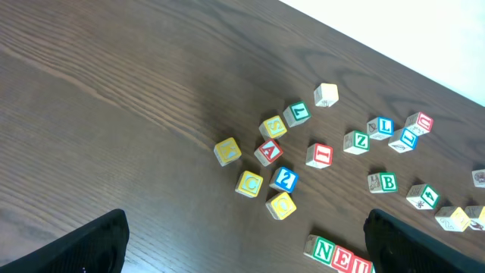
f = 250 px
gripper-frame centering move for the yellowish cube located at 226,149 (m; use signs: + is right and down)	(-0.026, 0.104)
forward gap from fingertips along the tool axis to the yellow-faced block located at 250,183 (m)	0.219
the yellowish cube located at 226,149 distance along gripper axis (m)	0.247
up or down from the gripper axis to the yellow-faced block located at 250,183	down
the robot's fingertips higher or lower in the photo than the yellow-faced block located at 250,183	lower
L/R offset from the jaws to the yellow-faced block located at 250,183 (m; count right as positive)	0.009
